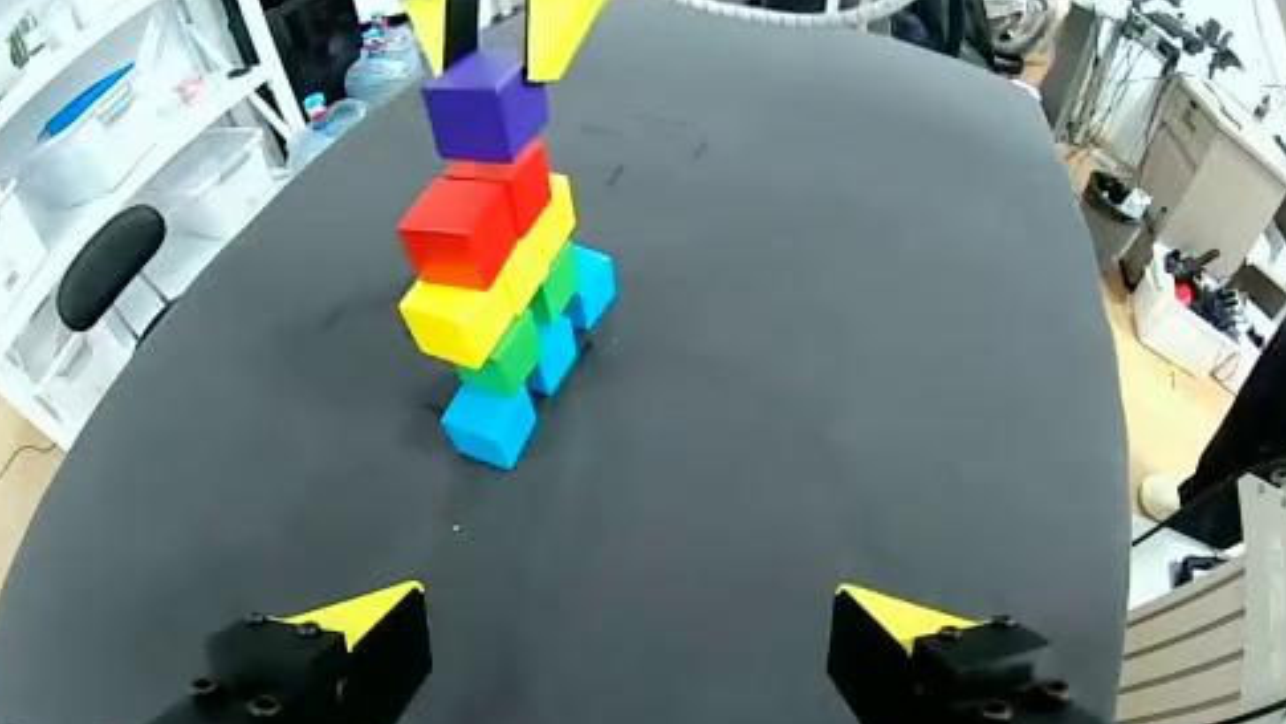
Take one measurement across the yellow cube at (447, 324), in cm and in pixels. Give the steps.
Actual span ≈ 4.0 cm
Edge pixels: (410, 327), (511, 320)
Apparent span = √((511 − 410)² + (327 − 320)²) = 101 px
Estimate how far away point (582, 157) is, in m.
0.400
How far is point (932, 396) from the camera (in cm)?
26.9
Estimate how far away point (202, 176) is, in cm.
127.3
